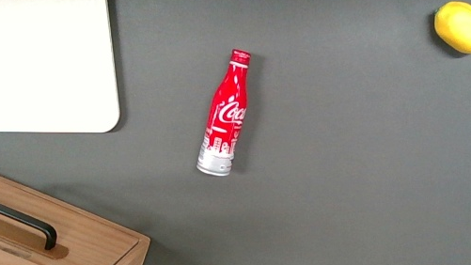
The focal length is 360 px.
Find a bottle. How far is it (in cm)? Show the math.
Position in the image: (228, 102)
Endpoints: (212, 173), (242, 51)
Span in the image = √((242 - 212)² + (173 - 51)²) = 126 px
Actual span ≈ 18.5 cm
Depth = focal length · actual span / span in the image = 360 · 18.5 / 126 = 52.9 cm
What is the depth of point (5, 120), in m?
0.591
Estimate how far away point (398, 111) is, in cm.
56.0
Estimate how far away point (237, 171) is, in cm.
59.5
